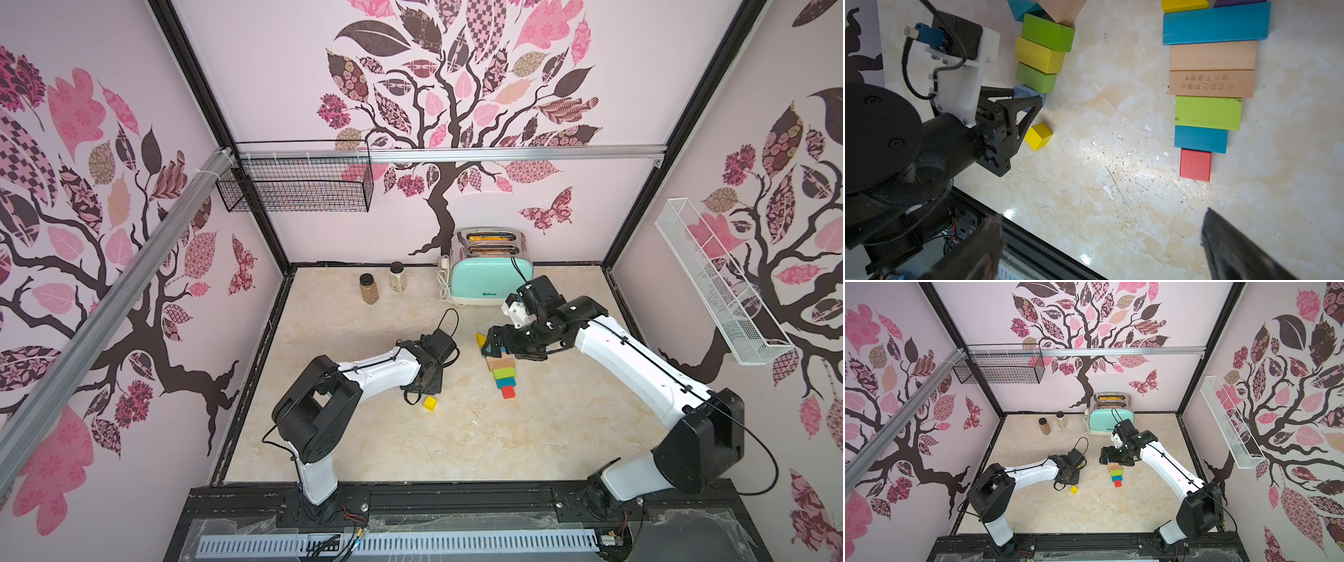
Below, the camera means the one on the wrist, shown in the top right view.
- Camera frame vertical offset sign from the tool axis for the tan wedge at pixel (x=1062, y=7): Up.
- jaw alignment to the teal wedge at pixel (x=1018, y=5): Left by 0.112 meters / up by 0.080 meters.
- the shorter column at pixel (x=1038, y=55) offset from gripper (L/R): Left by 0.086 meters.
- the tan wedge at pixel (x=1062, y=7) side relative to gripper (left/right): Left.
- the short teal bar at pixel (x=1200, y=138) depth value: 0.221 meters.
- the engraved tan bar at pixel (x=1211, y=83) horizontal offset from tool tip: Right by 0.106 meters.
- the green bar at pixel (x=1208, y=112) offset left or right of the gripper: Right by 0.105 meters.
